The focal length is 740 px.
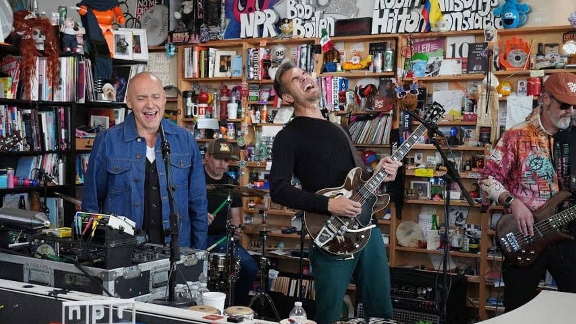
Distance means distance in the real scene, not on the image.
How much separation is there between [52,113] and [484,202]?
3428 millimetres

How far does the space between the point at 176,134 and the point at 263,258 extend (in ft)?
6.07

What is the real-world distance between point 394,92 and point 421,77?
25 centimetres

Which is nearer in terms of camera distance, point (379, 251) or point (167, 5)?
point (379, 251)

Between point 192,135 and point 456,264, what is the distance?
305 cm

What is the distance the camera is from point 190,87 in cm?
699

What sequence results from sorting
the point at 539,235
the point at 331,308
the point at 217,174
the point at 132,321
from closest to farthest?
the point at 132,321 → the point at 331,308 → the point at 539,235 → the point at 217,174

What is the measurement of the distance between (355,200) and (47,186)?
11.0 ft

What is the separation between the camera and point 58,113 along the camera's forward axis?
5.98m

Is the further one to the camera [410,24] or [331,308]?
[410,24]

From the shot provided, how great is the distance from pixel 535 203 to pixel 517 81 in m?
1.69

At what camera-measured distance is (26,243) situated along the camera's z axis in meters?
2.92

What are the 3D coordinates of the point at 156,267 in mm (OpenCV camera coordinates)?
(-503, 404, 2795)

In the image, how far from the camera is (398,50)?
595 centimetres

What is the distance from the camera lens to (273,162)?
3.48 meters

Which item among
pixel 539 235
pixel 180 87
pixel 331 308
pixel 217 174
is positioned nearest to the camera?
pixel 331 308

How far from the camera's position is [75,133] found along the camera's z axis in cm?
608

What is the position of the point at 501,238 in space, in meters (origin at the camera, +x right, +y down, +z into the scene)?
(1.18, 0.43, 4.20)

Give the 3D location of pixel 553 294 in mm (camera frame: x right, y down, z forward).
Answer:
(1140, 571, 3254)

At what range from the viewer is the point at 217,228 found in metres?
5.08

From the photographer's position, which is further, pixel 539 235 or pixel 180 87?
pixel 180 87

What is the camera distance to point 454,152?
5.88 metres

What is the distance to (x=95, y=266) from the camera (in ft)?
8.75
